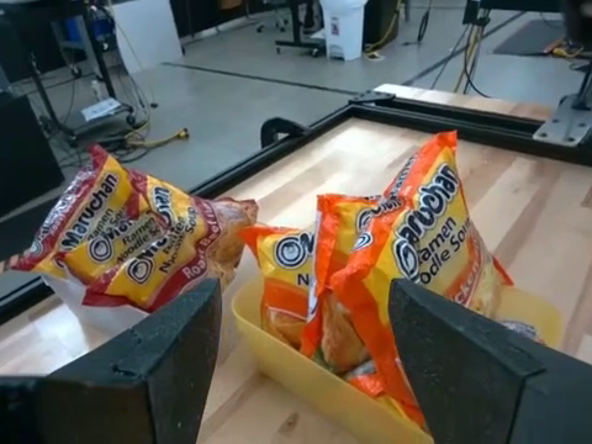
Question: In this image, is the yellow tray seen at x=291, y=361 less than 30 centimetres from the tips of the fingers?
Answer: yes

